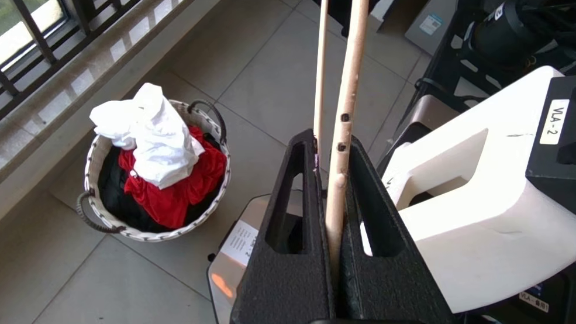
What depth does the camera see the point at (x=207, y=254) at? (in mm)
It's roughly 1327 mm from the lens.

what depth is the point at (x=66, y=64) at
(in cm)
It's about 114.8 cm away.

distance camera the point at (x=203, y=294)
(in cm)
I'd estimate 128.0 cm.

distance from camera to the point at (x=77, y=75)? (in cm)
Looks like 115.1 cm.

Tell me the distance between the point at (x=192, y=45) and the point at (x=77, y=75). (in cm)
It comes to 53.8 cm.

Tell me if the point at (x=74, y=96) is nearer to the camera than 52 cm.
No

